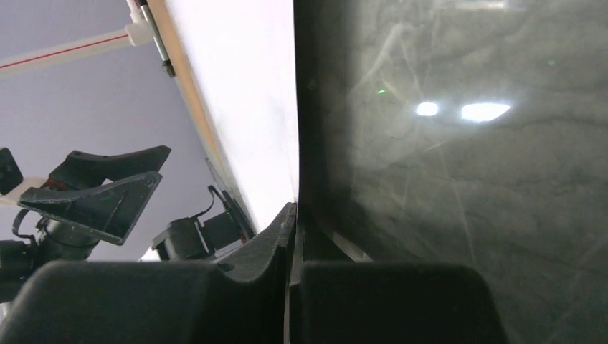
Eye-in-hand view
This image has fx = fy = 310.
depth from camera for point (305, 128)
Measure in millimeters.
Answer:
126 millimeters or so.
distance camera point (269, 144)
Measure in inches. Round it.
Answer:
Point (269, 144) sits about 7 inches away.
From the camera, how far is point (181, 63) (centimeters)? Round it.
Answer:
I'd estimate 42 centimeters.
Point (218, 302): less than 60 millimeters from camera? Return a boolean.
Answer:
True
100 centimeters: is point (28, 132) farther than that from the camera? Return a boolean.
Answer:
False
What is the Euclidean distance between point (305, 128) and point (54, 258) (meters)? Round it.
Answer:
It comes to 0.39 meters.
